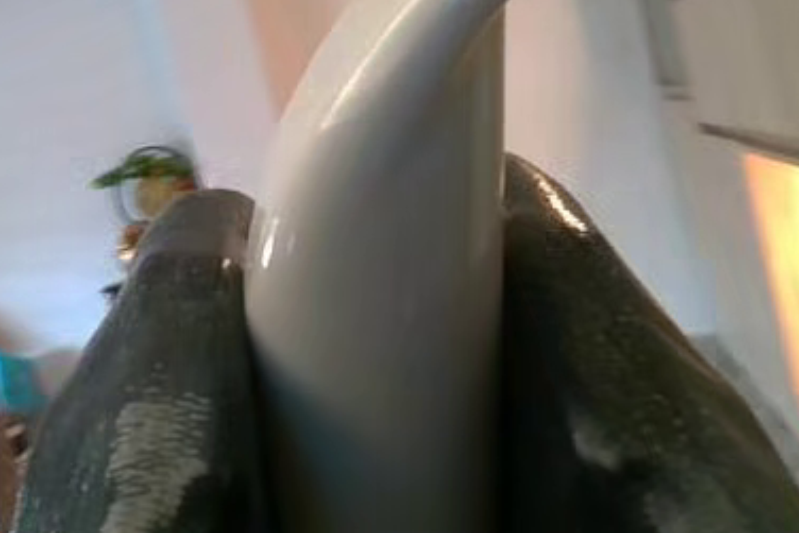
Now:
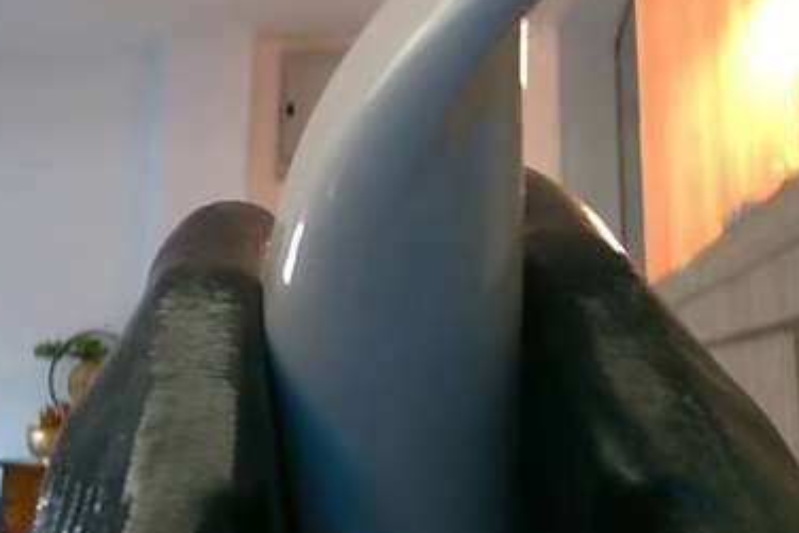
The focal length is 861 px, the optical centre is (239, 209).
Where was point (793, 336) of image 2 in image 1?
out of view
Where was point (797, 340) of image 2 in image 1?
out of view
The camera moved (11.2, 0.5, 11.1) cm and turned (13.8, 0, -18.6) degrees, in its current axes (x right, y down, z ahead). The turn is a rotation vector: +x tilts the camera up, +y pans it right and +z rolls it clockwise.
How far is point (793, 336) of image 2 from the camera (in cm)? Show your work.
Same point in image 1: out of view, so can't triangulate
Depth by eye ~ 97.6 cm
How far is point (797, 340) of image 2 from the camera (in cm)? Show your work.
Same point in image 1: out of view, so can't triangulate
Depth by eye ~ 96.8 cm
